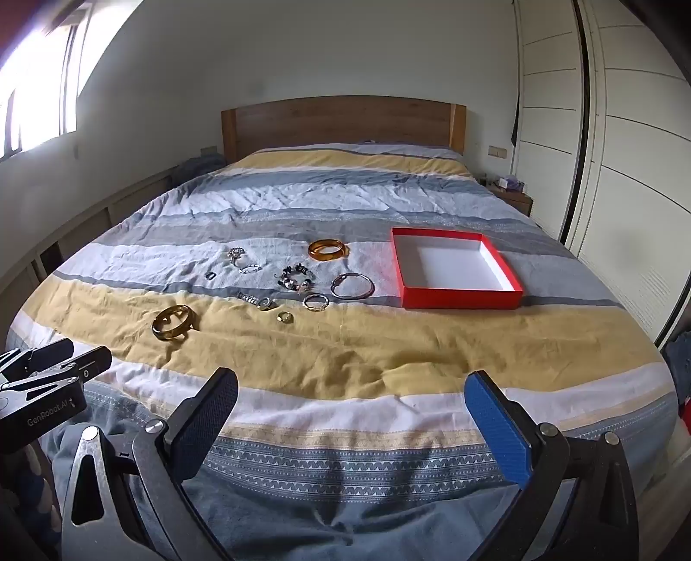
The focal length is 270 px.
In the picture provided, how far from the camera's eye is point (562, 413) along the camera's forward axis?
0.708 feet

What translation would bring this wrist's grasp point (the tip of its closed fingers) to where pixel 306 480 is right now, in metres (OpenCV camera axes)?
(-0.041, 0.127, 0.061)

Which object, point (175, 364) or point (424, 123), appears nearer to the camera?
point (175, 364)

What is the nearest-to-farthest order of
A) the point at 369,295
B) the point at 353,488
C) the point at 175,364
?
the point at 353,488 → the point at 175,364 → the point at 369,295

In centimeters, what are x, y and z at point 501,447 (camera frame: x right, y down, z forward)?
(5.0, 5.1, 6.8)

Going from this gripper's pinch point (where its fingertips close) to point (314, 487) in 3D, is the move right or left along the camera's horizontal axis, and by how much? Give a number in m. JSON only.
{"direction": "left", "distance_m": 0.033}

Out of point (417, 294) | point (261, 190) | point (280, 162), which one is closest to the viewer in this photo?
point (417, 294)

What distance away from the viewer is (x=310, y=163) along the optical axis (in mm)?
1402

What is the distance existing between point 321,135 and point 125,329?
5.989ft

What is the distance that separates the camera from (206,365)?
11.42 inches

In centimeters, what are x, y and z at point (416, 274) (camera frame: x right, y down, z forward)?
(11.4, -3.5, 46.3)

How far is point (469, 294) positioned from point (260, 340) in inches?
11.89

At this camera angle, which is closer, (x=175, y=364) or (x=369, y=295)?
(x=175, y=364)

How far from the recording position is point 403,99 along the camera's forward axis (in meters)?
1.504

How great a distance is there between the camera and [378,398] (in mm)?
269

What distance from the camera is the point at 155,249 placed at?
572 millimetres

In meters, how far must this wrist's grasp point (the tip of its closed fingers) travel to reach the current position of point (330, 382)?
0.173

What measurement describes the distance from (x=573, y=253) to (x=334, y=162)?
1530mm

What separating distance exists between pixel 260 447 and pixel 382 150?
5.514 ft

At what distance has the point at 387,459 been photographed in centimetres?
20.1

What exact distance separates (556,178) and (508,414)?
6.169 ft

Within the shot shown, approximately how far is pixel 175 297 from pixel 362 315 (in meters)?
0.331

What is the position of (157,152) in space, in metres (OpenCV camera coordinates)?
(-1.482, -1.082, 1.419)

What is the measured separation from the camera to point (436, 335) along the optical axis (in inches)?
13.02

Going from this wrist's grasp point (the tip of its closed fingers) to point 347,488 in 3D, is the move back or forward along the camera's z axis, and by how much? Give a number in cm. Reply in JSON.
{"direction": "forward", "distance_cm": 5.8}

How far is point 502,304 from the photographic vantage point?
0.377m

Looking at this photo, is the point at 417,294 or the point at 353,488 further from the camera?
the point at 417,294
